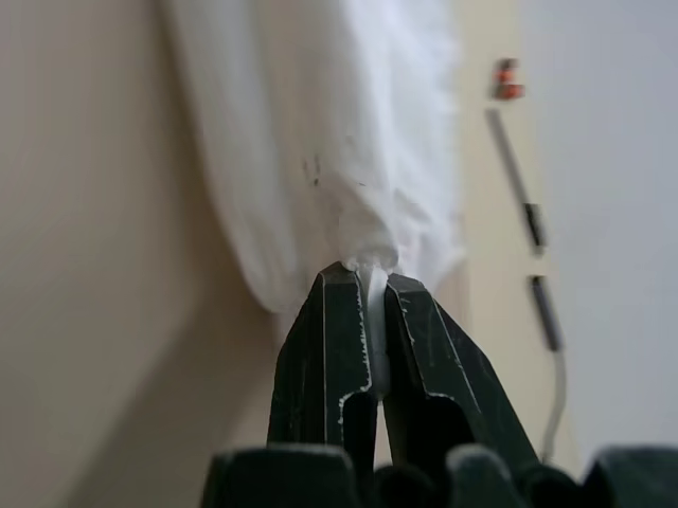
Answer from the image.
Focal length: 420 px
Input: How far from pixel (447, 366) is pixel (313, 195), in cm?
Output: about 5 cm
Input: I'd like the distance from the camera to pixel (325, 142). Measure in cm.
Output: about 9 cm
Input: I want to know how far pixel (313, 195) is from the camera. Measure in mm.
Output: about 89 mm
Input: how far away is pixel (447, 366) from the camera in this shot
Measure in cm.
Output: about 6 cm
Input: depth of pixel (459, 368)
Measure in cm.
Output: about 6 cm
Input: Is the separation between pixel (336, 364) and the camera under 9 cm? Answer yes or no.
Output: yes
